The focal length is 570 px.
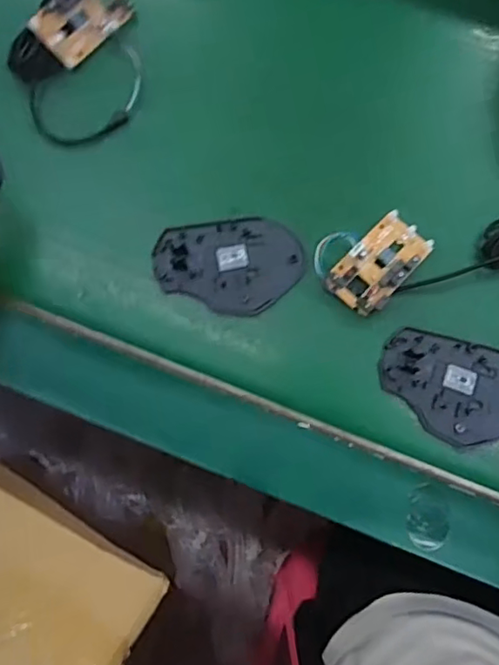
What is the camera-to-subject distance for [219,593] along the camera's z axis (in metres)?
1.053

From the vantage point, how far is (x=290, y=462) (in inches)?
16.17

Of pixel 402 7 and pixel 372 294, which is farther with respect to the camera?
pixel 402 7

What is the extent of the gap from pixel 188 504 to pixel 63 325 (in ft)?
2.450

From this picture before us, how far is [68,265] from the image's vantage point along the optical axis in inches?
17.41

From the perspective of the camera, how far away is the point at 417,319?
0.415m

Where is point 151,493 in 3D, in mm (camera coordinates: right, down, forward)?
(-175, 291, 1091)

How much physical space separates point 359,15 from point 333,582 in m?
0.566

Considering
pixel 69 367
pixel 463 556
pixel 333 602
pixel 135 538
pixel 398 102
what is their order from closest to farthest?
pixel 463 556 → pixel 69 367 → pixel 398 102 → pixel 333 602 → pixel 135 538

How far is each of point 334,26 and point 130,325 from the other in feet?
1.024

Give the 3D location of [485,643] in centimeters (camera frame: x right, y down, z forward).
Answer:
(20.9, 27.3, 50.8)

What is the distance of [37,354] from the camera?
1.400 ft

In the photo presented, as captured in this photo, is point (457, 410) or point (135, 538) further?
point (135, 538)

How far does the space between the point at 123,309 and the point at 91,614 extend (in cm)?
21.6

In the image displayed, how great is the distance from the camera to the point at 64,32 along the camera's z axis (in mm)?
460

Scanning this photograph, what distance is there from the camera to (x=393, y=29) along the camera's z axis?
0.467m

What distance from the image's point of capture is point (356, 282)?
0.418 m

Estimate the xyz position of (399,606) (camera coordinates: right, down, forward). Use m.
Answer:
(0.138, 0.249, 0.532)

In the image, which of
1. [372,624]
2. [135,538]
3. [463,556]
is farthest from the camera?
[135,538]

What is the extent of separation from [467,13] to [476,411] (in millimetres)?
336

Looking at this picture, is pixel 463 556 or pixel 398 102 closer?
pixel 463 556

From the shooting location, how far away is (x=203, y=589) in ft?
3.472

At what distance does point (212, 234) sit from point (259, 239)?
3.6 centimetres
